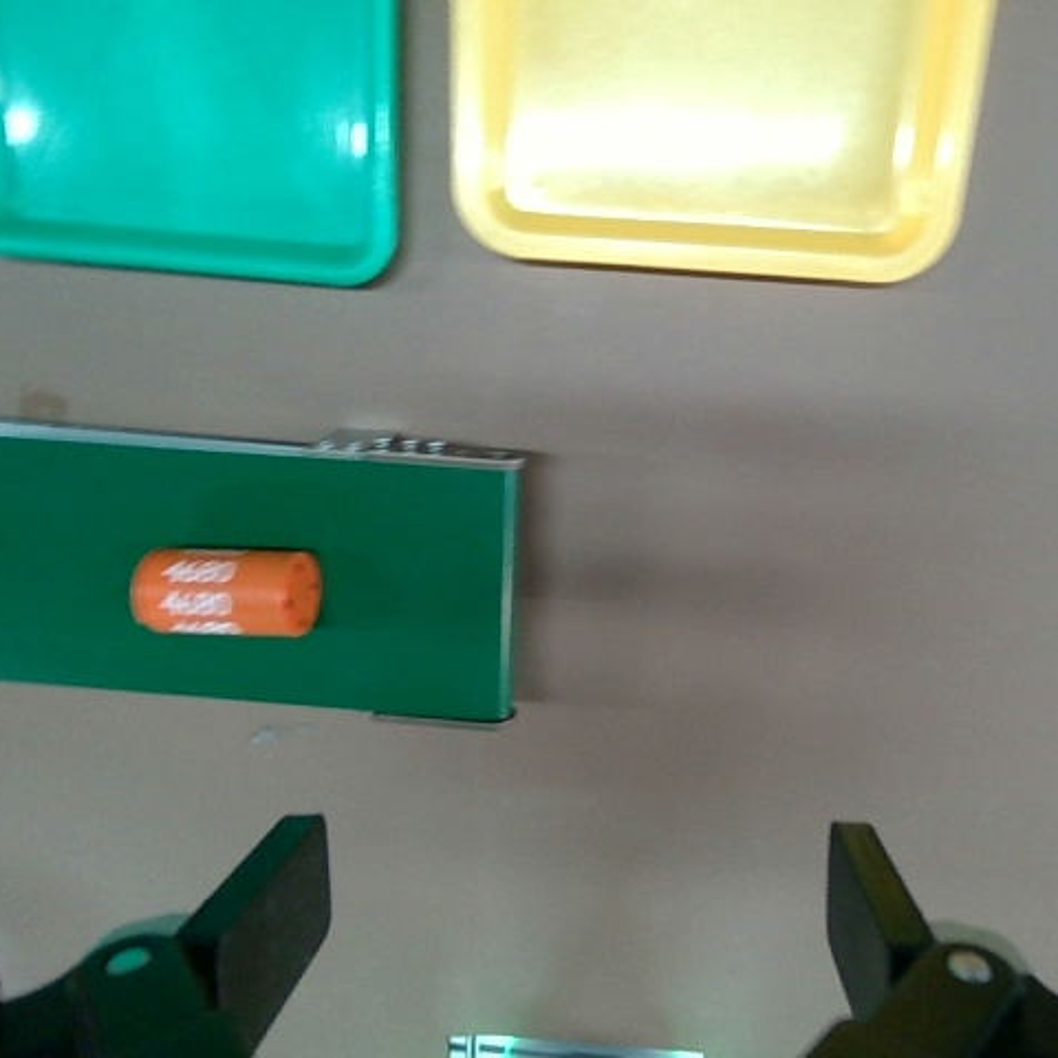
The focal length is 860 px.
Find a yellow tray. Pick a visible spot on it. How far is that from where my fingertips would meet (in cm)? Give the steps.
Where the fingertips would meet: at (586, 843), depth ≈ 16.4 cm
Yellow tray: at (761, 137), depth ≈ 46.1 cm
Ahead = object depth - fingertip depth = 46.1 - 16.4 = 29.7 cm
Right of the fingertips ≈ 7.5 cm
Down from the fingertips ≈ -27.4 cm
Distance = √(ahead² + right² + down²) = √(29.7² + 7.5² + (-27.4)²) = 41.1 cm
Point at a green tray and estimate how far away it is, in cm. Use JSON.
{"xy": [47, 512], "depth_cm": 46.5}
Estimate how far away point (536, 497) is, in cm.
52.5
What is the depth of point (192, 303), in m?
0.50
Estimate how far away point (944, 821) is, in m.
0.58
